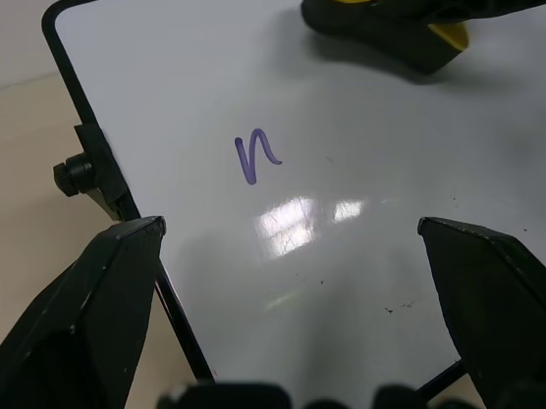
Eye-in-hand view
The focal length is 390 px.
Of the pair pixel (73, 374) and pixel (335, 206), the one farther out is pixel (335, 206).
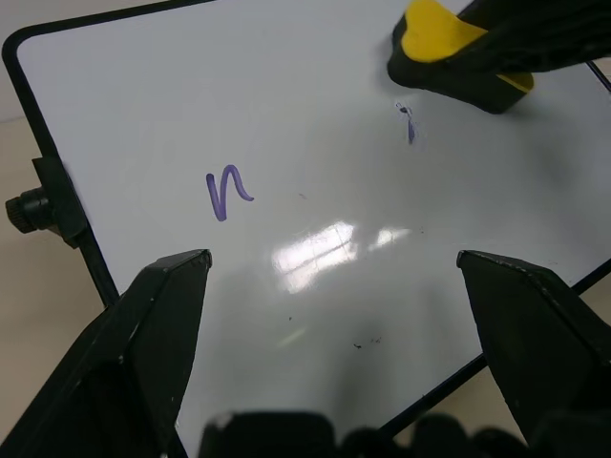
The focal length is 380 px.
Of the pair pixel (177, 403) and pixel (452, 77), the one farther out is pixel (452, 77).
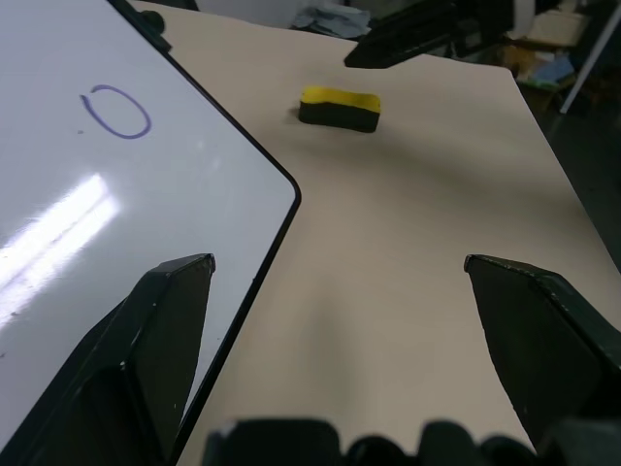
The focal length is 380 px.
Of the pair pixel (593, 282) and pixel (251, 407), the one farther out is pixel (593, 282).
